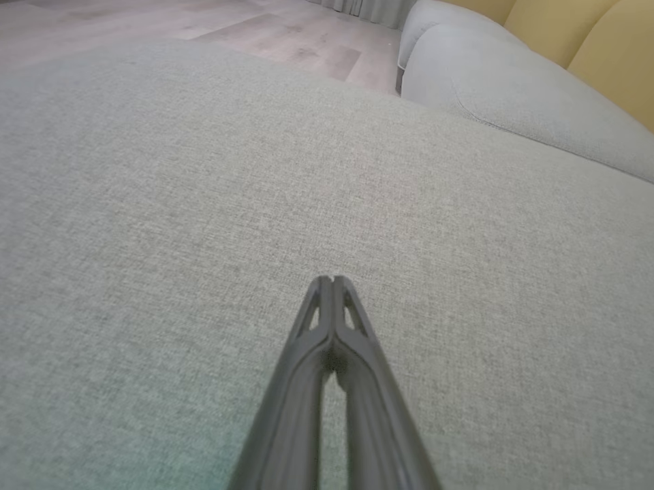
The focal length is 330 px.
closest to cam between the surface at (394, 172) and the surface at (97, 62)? the surface at (394, 172)
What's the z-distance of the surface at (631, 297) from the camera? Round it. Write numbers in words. eighteen centimetres
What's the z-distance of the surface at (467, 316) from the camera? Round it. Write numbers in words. fifteen centimetres
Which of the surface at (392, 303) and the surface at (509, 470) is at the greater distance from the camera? the surface at (392, 303)
